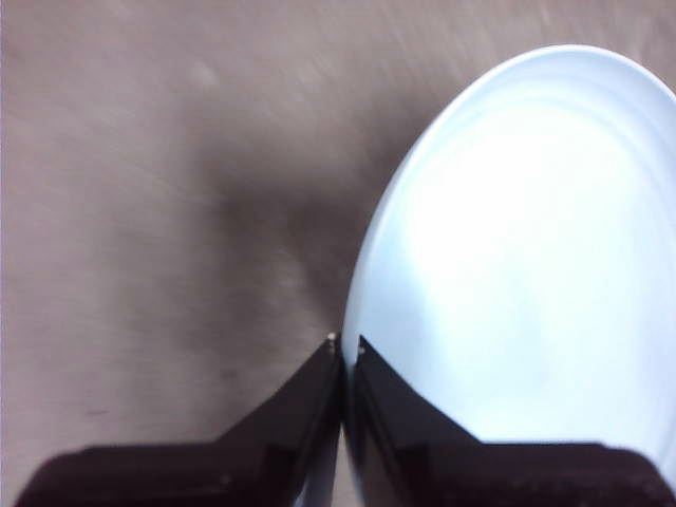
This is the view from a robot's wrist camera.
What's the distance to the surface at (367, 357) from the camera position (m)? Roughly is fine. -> 0.11 meters
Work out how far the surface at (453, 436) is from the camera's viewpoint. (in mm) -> 80 millimeters
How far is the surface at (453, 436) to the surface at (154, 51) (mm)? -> 361 millimeters
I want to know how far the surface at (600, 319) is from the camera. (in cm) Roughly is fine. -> 20 centimeters
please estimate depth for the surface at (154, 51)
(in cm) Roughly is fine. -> 35 centimeters
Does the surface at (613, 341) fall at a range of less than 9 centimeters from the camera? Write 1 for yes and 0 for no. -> 0
